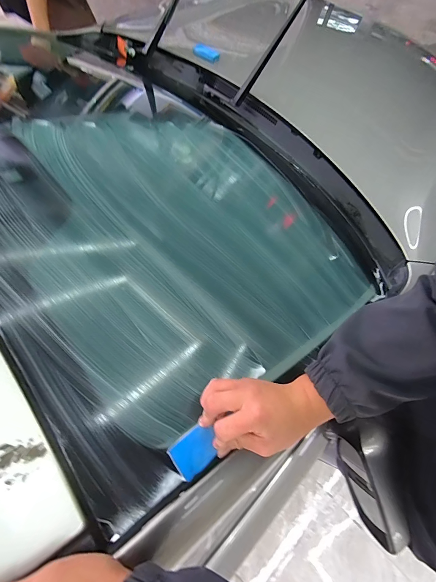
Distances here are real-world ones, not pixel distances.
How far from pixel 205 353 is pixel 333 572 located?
1.74 m

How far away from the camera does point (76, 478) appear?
0.30 metres

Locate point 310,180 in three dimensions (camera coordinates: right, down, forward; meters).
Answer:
(0.310, -0.370, 0.940)

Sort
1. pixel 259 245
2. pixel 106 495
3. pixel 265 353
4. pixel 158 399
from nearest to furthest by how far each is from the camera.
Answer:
1. pixel 106 495
2. pixel 158 399
3. pixel 265 353
4. pixel 259 245

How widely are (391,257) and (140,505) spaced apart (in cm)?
88.2

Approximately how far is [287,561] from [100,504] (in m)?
1.64

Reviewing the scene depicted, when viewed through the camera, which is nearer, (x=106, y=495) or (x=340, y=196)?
(x=106, y=495)

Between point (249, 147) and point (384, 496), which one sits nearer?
point (384, 496)

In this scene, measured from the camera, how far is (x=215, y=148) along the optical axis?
0.78 meters

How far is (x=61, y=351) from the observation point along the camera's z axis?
0.35m

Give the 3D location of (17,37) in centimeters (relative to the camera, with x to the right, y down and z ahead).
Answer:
(-73.5, -93.1, 102.2)

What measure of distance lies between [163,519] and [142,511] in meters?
0.03

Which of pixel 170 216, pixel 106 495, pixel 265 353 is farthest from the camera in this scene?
pixel 170 216

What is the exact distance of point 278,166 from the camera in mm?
908

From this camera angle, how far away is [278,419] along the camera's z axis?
1.067 feet

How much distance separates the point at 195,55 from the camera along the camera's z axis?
3.480 feet

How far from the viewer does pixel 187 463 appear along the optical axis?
13.21 inches

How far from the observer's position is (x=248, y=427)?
1.045ft

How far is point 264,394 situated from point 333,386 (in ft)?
0.27

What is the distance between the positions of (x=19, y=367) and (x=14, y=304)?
0.260 ft

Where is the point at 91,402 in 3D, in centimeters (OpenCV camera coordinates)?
(-14.9, 13.0, 33.6)

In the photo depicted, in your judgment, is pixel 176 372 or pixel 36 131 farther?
pixel 36 131

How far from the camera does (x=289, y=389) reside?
14.25 inches
